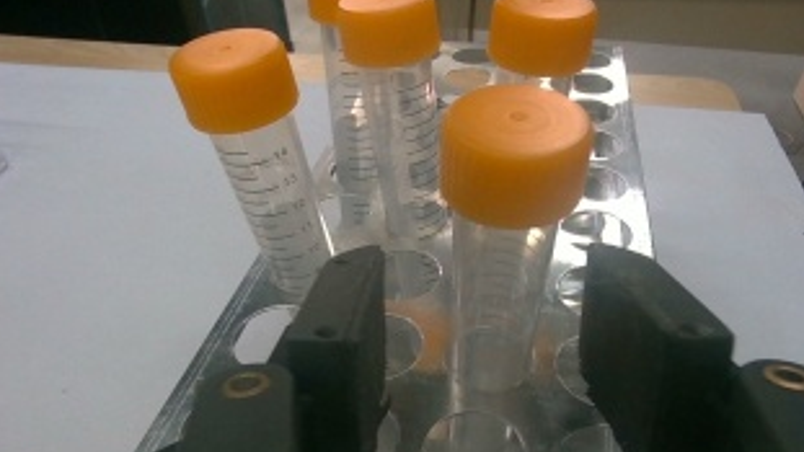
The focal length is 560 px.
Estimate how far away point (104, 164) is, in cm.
31.9
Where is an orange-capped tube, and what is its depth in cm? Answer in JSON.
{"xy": [515, 127], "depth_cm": 6.8}
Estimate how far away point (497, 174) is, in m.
0.066
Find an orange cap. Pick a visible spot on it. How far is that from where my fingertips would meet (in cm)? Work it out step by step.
Where the fingertips would meet: pixel (488, 329), depth ≈ 11.2 cm
Orange cap: pixel (233, 78), depth ≈ 9.5 cm
Forward = object depth − fingertip depth = 9.5 − 11.2 = -1.7 cm
Right of the fingertips ≈ -4.5 cm
Down from the fingertips ≈ -4.4 cm
Distance = √(forward² + right² + down²) = √((-1.7)² + (-4.5)² + (-4.4)²) = 6.5 cm
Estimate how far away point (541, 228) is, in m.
0.073
